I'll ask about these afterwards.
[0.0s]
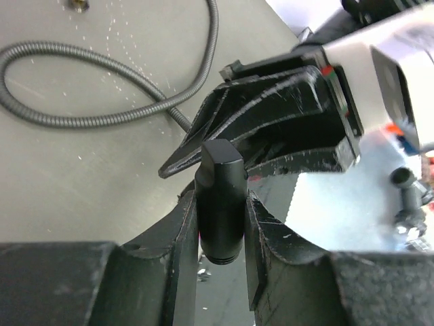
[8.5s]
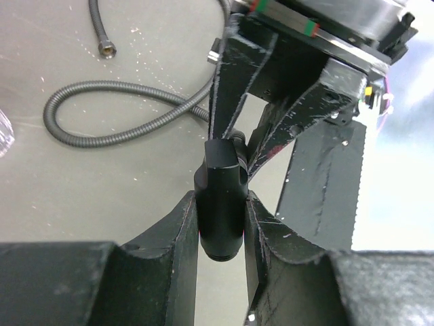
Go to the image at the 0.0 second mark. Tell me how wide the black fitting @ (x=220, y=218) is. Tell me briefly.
The black fitting @ (x=220, y=218): about 0.022 m.
